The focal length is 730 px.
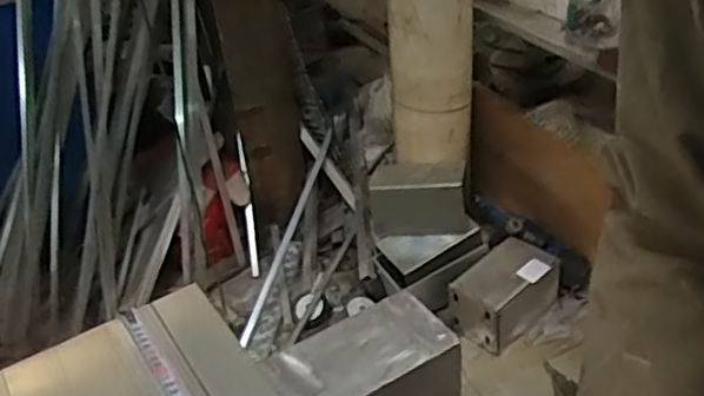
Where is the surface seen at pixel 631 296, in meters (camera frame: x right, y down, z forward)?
(0.160, 0.056, 0.419)

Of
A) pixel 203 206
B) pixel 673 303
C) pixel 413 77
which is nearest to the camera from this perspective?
pixel 673 303

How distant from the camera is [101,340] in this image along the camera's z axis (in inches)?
28.01

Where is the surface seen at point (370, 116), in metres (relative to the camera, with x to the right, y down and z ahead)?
(0.052, -0.232, 2.081)

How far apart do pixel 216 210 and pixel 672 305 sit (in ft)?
5.21

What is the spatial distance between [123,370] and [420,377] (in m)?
0.29

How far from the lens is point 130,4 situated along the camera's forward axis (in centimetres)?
179.8

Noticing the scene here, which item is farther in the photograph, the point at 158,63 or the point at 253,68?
the point at 158,63

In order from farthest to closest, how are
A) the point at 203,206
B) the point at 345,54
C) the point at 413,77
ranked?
the point at 345,54, the point at 203,206, the point at 413,77

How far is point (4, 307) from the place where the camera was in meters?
1.74

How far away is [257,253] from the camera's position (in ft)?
6.33

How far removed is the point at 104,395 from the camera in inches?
26.22

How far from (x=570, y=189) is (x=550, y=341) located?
36.4 cm

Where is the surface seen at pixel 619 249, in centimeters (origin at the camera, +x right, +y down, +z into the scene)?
(16.3, 3.1, 44.5)

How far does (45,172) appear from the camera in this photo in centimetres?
176.9

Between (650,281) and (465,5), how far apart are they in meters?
1.35

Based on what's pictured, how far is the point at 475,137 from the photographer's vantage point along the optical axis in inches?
72.46

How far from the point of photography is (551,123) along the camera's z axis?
6.056 ft

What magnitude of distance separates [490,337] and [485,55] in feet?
3.70

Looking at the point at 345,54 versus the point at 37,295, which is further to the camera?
the point at 345,54

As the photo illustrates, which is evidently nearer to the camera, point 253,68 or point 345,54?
point 253,68

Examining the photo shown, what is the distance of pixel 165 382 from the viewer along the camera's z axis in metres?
0.67

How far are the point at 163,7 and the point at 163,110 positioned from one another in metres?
0.33
